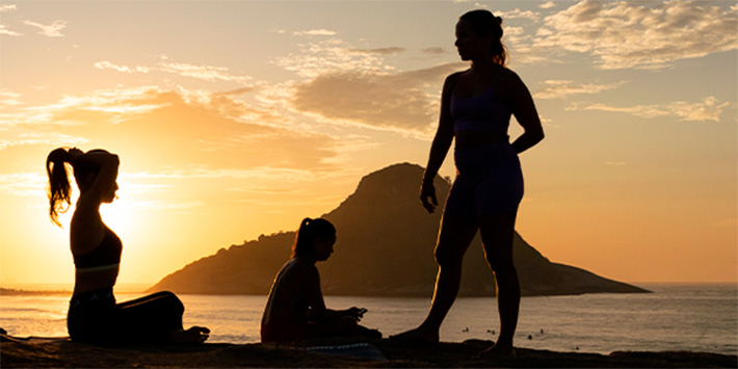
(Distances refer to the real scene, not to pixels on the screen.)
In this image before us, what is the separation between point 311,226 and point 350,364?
1919mm

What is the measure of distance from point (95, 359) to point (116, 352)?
0.41 meters

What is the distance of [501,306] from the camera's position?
5.39 meters

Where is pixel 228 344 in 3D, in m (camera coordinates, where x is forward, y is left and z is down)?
(5.41, 1.06, 1.20)

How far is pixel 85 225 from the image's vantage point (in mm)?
5191

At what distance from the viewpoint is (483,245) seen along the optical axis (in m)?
5.45

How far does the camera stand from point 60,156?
17.8 feet

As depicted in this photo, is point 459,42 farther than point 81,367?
Yes

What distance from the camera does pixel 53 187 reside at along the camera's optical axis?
541cm

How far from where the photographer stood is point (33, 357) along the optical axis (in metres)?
4.23

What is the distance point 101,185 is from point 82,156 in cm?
30

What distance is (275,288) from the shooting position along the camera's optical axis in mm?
6062

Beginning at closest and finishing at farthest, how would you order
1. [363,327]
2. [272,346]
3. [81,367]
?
[81,367], [272,346], [363,327]

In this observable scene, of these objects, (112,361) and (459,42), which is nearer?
(112,361)

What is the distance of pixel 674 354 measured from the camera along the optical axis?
5.86m

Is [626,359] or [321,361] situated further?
[626,359]

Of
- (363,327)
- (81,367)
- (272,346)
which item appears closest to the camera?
(81,367)

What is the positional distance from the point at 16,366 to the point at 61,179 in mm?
1859

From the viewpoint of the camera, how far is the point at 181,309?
5.64 m

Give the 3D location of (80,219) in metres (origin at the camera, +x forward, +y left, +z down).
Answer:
(5.20, 2.08, 0.26)

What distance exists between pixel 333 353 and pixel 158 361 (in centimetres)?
118

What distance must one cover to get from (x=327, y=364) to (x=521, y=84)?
257 centimetres

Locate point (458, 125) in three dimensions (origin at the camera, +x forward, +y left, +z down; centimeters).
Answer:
(567, -71, -47)
